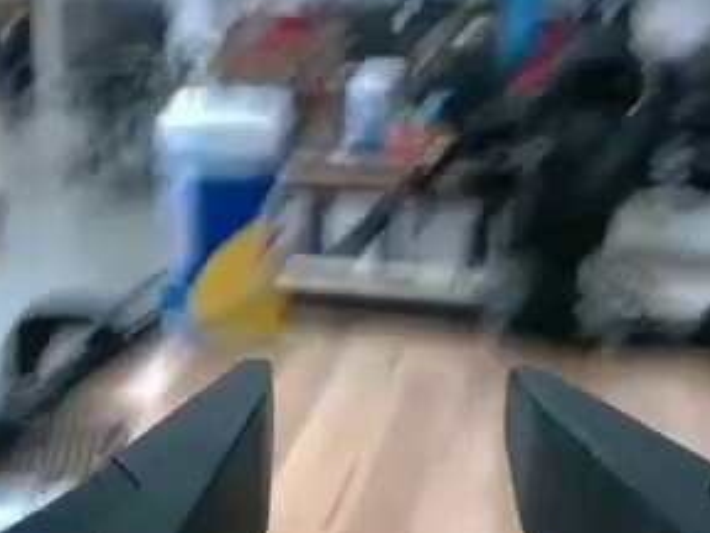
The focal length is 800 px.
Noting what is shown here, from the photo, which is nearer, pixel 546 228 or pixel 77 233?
pixel 546 228

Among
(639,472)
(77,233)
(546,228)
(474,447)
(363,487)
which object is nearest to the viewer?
(639,472)

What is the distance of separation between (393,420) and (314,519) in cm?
13.4

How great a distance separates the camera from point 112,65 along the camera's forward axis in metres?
4.10

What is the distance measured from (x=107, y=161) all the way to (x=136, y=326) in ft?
12.47

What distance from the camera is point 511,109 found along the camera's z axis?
59.5 cm

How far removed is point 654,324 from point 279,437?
0.39 meters

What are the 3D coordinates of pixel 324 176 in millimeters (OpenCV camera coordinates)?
(-74, -209, 1864)

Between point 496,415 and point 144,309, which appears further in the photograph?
point 144,309

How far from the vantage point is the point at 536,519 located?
0.313 ft

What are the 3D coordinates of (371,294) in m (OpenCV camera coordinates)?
(0.015, 0.028, 0.792)

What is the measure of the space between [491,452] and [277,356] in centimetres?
22.0

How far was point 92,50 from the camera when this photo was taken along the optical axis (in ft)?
13.42

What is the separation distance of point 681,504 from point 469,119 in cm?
55.2

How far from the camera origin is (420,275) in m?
0.84

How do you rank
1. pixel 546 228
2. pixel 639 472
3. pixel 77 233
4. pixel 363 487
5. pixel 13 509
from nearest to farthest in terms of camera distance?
pixel 639 472, pixel 13 509, pixel 363 487, pixel 546 228, pixel 77 233

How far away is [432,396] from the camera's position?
599mm

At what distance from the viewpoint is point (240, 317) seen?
70.1 centimetres

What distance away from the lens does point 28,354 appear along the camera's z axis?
25.45 inches

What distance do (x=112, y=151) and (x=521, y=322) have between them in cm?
386.2

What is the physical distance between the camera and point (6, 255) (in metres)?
3.84

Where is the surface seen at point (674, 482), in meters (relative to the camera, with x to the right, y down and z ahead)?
(0.029, 0.020, 0.073)

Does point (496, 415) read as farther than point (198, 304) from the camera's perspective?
No
